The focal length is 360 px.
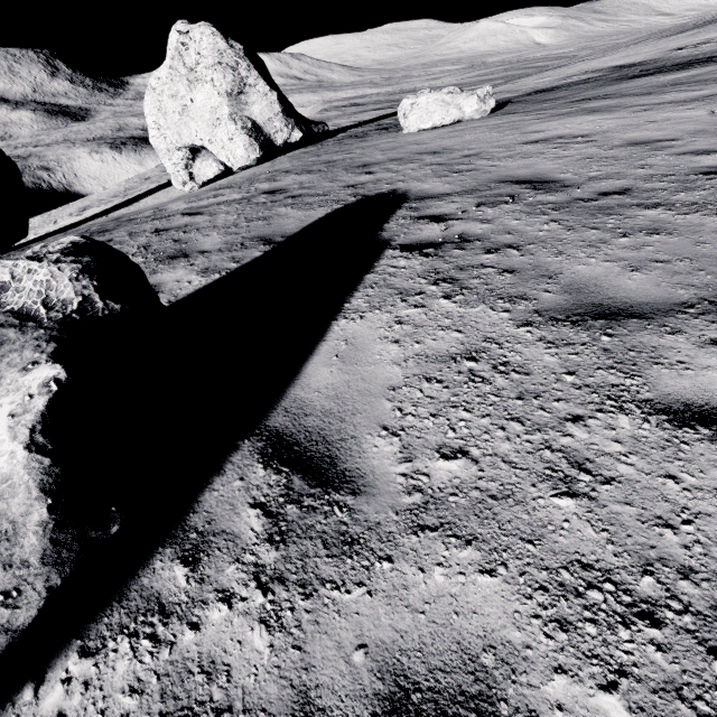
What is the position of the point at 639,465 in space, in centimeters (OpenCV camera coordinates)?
(142, 54, 182)

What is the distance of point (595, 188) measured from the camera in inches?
197

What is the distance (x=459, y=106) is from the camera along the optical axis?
12438 millimetres

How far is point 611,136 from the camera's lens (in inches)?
278

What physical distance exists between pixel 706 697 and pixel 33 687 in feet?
8.56

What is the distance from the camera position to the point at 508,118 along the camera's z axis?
11.2 metres

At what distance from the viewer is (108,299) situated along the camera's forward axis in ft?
7.56

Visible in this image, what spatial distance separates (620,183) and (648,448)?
15.6 ft

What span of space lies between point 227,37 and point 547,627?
21331 mm

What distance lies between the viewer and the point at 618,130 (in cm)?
728

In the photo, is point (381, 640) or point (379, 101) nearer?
point (381, 640)

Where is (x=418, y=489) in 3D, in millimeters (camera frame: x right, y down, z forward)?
(325, 707, 1942)

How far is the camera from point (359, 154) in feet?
36.7

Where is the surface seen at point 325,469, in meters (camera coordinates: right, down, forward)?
(-0.20, 0.66, 2.14)

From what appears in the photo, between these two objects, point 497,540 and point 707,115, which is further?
point 707,115

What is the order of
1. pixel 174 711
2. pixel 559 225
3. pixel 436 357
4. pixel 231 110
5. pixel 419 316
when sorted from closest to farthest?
pixel 174 711, pixel 436 357, pixel 419 316, pixel 559 225, pixel 231 110

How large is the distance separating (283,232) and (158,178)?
34507 millimetres

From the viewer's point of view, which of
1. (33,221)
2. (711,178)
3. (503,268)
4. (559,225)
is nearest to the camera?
(503,268)

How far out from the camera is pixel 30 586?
4.94 feet

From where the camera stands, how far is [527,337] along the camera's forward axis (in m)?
2.70

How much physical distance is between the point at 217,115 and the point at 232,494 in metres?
18.0

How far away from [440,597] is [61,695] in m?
1.66

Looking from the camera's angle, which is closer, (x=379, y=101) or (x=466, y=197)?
(x=466, y=197)
